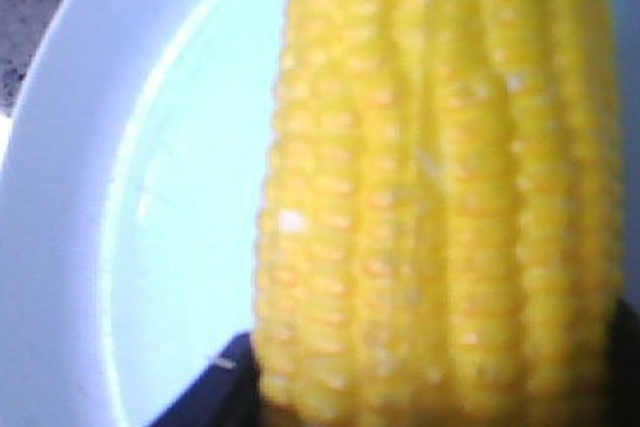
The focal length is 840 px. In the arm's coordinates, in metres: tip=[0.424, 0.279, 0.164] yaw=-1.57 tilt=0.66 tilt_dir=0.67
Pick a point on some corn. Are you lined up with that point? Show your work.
Corn: pixel (437, 248)
Where the gripper would land if it went straight down: (444, 391)
Error right in the picture ≈ 0.010 m
Error up in the picture ≈ 0.018 m
Picture right, in the arm's axes = (cos(yaw), sin(yaw)) = (cos(-1.57), sin(-1.57)) = (0.001, -1.000)
Picture up, in the arm's axes = (-sin(yaw), cos(yaw)) = (1.000, 0.001)
Move = error right × picture right + error up × picture up = 0.010 × (0.001, -1.000) + 0.018 × (1.000, 0.001) = (0.018, -0.010) m
Goal = tip + move = (0.424, 0.279) + (0.018, -0.010) = (0.442, 0.269) m
Distance to move = √(0.018² + (-0.010)²) = 0.021 m
Lined up (within 0.02 m)? 0.021 ≥ 0.02, so no
